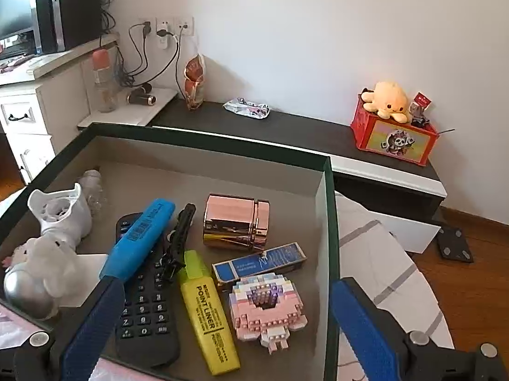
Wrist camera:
- If the picture were mirrored top-to-bottom, would the copper cylinder at x=235, y=222 then sit nearer the top edge than the black remote?
- No
- If this image loads line by line from the bottom up, which of the copper cylinder at x=235, y=222 or the black remote appears on screen first?
- The black remote
- After mirroring the image horizontally, which of the two has the smaller x coordinate, the black remote or the copper cylinder at x=235, y=222?
- The copper cylinder
- Suppose the black remote stays put and the copper cylinder at x=235, y=222 gets nudged toward it. Seen from the camera, does the copper cylinder at x=235, y=222 slide right or left?
- Left
